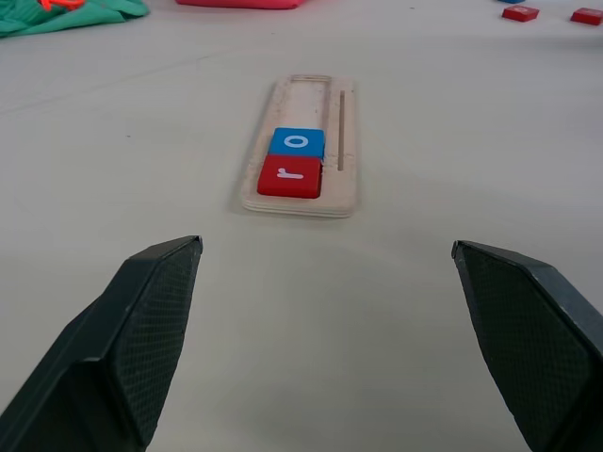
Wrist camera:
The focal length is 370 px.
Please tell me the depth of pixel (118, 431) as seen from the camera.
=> approximately 64mm
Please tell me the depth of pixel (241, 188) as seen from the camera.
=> approximately 201mm
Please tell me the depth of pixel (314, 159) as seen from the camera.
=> approximately 210mm
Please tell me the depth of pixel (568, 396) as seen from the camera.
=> approximately 61mm
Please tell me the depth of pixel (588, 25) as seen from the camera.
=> approximately 476mm
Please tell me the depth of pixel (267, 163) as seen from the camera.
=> approximately 207mm
